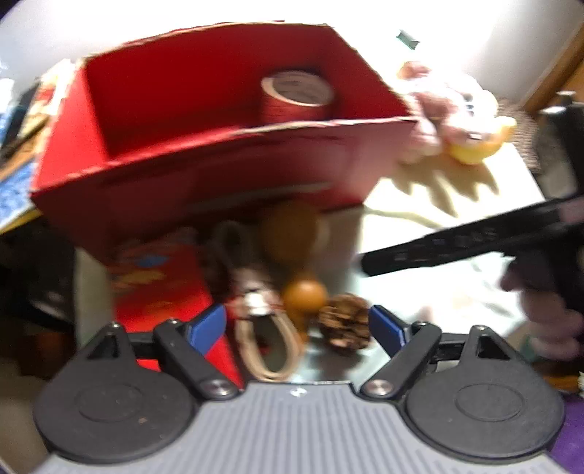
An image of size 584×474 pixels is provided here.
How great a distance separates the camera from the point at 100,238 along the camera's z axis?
0.563 feet

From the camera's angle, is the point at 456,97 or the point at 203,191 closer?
the point at 203,191

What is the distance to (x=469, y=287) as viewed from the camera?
279 millimetres

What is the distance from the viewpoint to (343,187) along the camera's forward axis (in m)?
0.25

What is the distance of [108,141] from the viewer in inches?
10.26

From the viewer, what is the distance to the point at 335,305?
0.22 m

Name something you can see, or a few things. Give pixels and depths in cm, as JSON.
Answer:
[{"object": "pink plush toy", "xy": [442, 106], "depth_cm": 27.6}, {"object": "brown wooden gourd", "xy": [296, 252], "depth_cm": 21.1}, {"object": "red cardboard box", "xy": [204, 146], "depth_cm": 14.0}]

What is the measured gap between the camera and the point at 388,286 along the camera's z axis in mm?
263

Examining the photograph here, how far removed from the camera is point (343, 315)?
211 mm

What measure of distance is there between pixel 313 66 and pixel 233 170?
0.23m

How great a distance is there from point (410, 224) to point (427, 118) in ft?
0.47

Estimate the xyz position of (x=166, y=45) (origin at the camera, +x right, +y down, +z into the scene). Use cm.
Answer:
(-14.1, -20.7, 20.3)

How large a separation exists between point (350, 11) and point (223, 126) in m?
0.58

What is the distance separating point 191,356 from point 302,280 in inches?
5.74

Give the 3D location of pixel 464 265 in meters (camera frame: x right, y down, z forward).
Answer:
(0.201, 0.030, 0.291)

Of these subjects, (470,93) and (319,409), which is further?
(470,93)

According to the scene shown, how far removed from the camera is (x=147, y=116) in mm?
277

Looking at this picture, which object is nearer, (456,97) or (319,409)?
(319,409)
